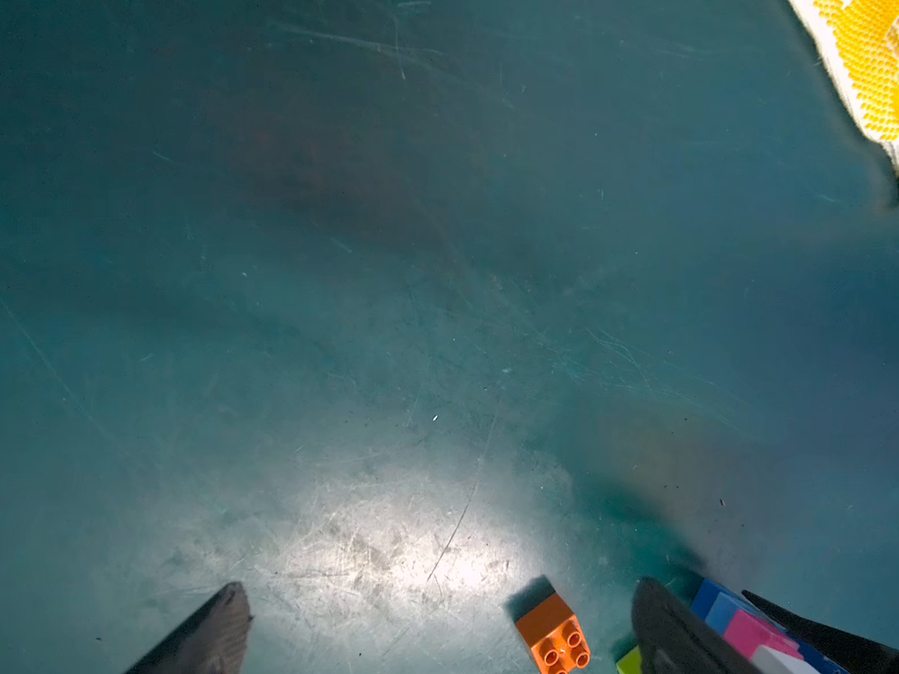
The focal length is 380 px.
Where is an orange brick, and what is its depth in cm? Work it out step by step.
Pixel: (554, 635)
Edges: (530, 651), (580, 625)
Apparent span = sqrt((580 - 530)^2 + (651 - 625)^2) = 56 px
Real span ≈ 3.1 cm
Depth = focal length * real span / apparent span = 380 * 3.1 / 56 = 21.0 cm
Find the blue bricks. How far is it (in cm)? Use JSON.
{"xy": [719, 609], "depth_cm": 25.8}
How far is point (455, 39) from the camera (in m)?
0.173
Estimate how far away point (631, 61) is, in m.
0.200
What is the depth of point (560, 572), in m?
0.235
